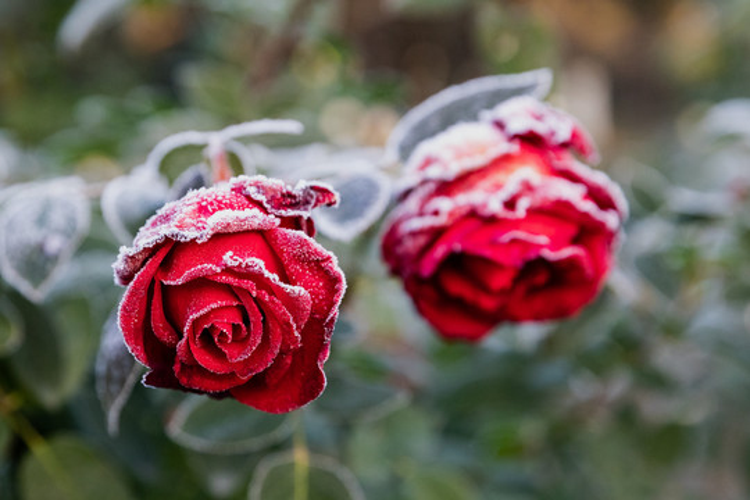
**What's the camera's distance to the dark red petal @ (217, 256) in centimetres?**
34.3 centimetres

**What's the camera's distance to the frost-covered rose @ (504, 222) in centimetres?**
40.9 centimetres

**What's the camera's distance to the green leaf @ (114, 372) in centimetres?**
40.2 centimetres

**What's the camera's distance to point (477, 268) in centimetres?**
42.1 centimetres

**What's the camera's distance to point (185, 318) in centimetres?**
34.9 centimetres

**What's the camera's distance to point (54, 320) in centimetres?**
48.0 centimetres

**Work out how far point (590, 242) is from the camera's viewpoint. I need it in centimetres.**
42.2 centimetres

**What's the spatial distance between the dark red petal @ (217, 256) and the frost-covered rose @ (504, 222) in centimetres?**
10.7 centimetres

